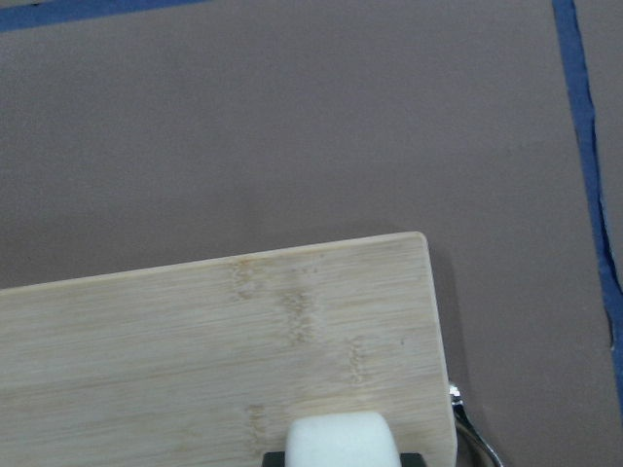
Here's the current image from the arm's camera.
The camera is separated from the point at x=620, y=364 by 18.8 cm.
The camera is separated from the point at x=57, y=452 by 16.5 cm.
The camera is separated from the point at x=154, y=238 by 18.8 cm.
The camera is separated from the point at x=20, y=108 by 18.8 cm.
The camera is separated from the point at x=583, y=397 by 18.7 cm.
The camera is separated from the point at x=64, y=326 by 16.4 cm.
